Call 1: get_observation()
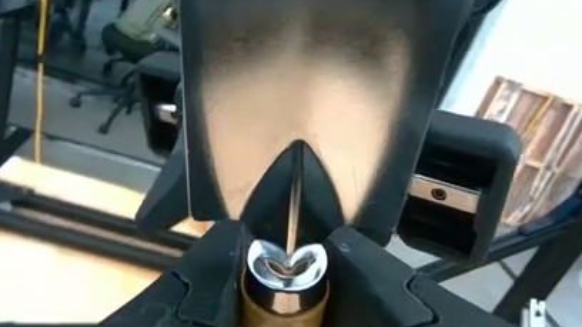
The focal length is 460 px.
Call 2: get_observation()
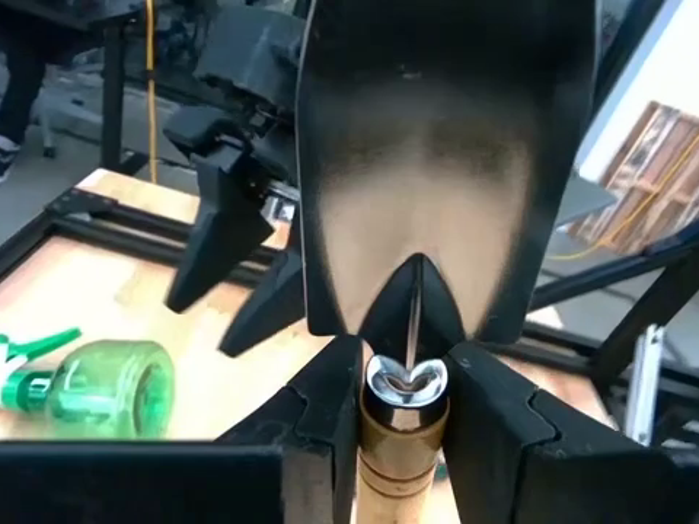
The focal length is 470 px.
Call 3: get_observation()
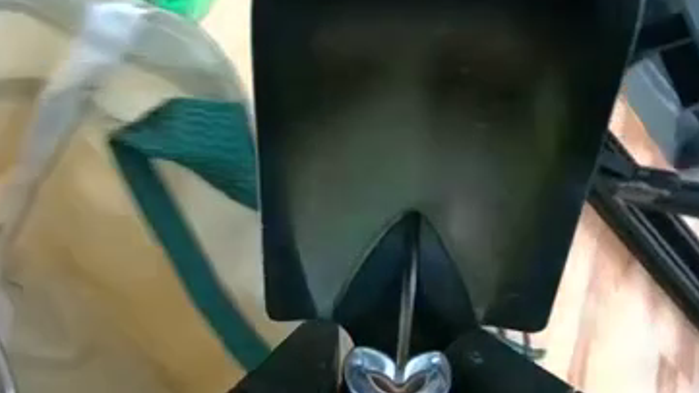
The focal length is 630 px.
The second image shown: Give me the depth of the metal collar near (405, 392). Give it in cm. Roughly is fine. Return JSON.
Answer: {"value_cm": 8}
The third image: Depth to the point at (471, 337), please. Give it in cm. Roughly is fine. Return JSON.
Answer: {"value_cm": 9}
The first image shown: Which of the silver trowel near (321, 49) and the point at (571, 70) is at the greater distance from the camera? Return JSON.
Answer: {"value": "point at (571, 70)"}
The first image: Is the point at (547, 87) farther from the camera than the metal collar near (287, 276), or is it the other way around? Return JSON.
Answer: {"value": "point at (547, 87)"}
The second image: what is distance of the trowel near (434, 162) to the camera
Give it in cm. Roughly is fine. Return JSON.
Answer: {"value_cm": 9}
